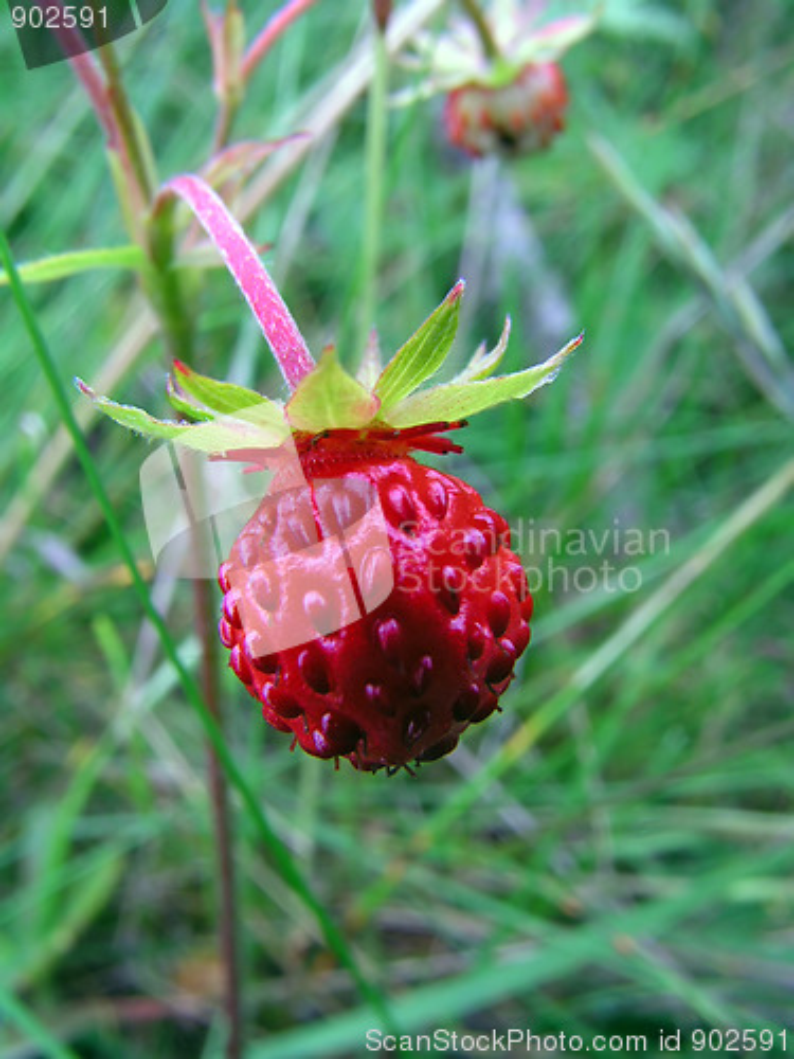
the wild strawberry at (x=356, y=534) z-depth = 2 inches
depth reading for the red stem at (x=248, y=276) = 2 inches
